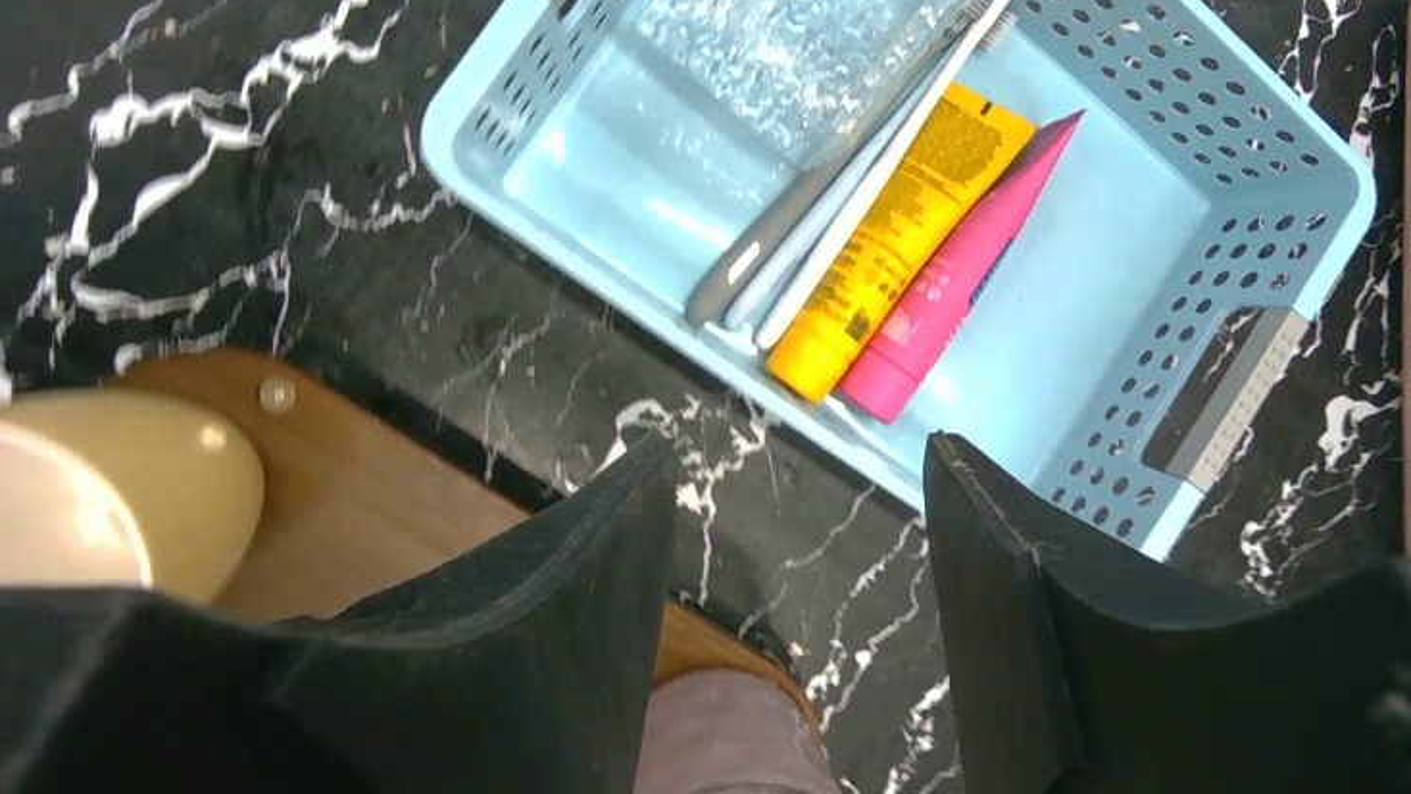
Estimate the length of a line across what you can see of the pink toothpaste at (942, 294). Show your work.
Real size ≈ 14.7 cm
Opposite edges: (862, 408), (1070, 115)
Apparent size = √((1070 - 862)² + (408 - 115)²) = 359 px
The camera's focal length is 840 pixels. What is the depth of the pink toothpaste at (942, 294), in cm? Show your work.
Depth = focal length · real size / apparent size = 840 · 14.7 / 359 = 34.4 cm
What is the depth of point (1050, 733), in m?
0.07
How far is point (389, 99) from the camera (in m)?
0.32
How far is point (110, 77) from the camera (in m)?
0.29
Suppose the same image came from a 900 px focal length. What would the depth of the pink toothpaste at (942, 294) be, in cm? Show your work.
Depth = focal length · real size / apparent size = 900 · 14.7 / 359 = 36.9 cm
